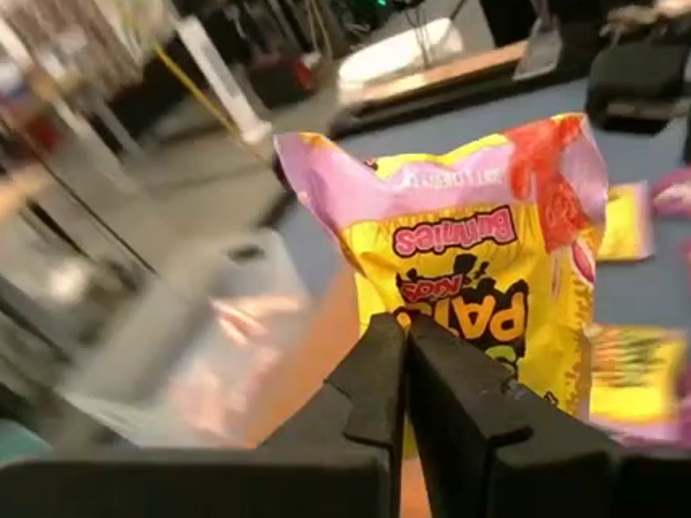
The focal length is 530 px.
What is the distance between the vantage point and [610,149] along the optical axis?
476 millimetres

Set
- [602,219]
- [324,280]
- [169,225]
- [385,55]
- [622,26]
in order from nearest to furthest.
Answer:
[602,219] < [324,280] < [622,26] < [385,55] < [169,225]

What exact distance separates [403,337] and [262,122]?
426.7 cm

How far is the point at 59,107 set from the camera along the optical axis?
13.433ft

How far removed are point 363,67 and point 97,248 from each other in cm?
236.4

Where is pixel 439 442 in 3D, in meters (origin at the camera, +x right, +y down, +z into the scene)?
(0.015, 0.029, 0.082)

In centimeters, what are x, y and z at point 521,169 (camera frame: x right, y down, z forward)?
(3.6, -1.8, 10.6)

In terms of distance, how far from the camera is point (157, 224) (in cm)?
370.5

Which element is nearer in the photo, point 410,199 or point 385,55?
point 410,199

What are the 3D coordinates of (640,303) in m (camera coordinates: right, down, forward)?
(0.193, 0.029, 0.339)

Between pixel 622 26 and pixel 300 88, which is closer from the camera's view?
pixel 622 26

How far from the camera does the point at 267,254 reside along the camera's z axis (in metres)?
0.50

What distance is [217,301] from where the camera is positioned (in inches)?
22.27

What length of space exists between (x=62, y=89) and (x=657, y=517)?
4804 millimetres

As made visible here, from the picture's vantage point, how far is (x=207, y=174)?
4062mm

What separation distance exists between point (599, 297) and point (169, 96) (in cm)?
473.2

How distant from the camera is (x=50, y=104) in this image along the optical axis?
4054mm

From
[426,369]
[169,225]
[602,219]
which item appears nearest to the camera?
[426,369]

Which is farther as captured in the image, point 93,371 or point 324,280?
point 324,280

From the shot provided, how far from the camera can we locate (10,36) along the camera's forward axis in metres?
3.77

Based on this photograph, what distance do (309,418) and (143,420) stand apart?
1.165 ft

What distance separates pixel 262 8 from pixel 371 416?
4.59 m

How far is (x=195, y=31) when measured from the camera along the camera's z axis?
149.26 inches
